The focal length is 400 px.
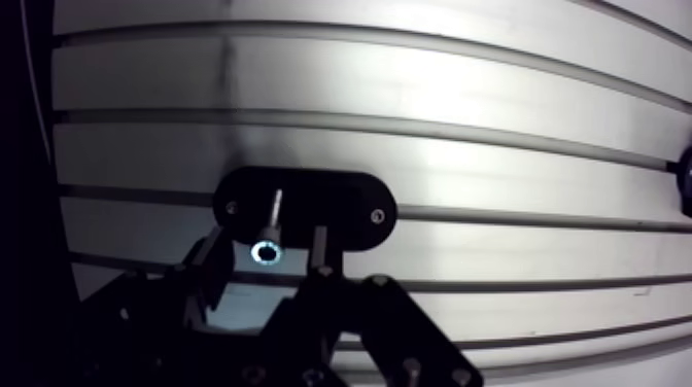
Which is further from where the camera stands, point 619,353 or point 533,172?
point 619,353

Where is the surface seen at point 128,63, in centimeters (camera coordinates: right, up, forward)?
(-12.6, 8.3, 19.7)

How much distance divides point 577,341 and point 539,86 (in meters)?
0.21

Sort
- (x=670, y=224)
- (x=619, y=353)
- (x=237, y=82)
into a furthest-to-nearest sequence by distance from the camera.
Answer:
1. (x=619, y=353)
2. (x=670, y=224)
3. (x=237, y=82)

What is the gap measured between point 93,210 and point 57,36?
120mm

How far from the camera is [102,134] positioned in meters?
0.21

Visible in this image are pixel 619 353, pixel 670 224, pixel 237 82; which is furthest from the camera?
pixel 619 353

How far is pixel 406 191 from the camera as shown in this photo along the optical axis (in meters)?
0.23

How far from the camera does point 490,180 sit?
0.747ft

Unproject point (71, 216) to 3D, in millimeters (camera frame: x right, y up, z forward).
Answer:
(-186, -9, 225)

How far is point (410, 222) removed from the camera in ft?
0.77

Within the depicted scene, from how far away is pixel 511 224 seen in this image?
0.784 feet

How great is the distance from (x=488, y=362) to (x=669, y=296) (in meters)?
0.20

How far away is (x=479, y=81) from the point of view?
0.21 m

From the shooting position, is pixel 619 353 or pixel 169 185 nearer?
pixel 169 185

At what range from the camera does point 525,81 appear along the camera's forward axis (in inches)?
8.24

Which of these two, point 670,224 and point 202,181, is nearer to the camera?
point 202,181

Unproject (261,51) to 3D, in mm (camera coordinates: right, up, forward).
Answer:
(-44, 83, 200)

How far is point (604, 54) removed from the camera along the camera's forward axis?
7.98 inches

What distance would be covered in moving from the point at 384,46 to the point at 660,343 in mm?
390

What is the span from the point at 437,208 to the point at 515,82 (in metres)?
0.09

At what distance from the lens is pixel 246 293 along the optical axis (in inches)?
9.66

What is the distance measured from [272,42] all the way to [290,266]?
132mm
